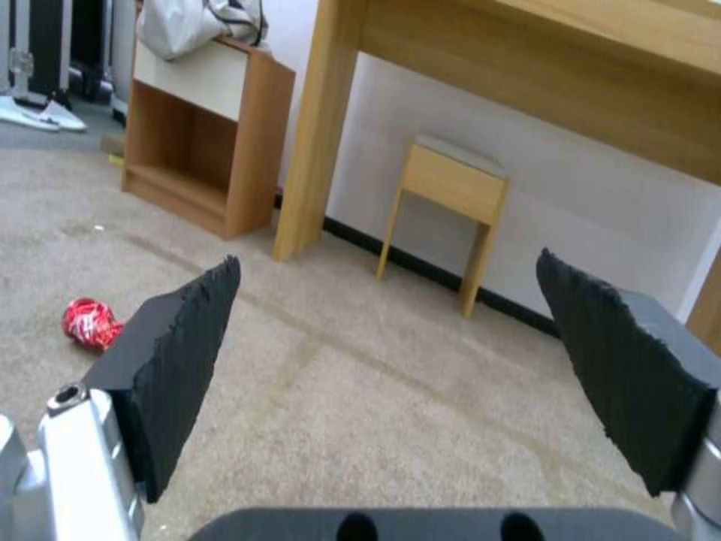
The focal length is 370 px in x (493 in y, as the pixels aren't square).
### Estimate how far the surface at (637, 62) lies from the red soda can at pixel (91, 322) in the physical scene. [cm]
143.8

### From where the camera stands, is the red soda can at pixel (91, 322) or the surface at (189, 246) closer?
red soda can at pixel (91, 322)

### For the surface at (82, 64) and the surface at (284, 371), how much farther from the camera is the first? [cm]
131.1

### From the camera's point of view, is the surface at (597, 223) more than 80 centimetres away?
Yes

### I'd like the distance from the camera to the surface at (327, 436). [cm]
61.7

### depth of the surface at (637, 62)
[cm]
106.5

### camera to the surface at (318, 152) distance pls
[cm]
124.4

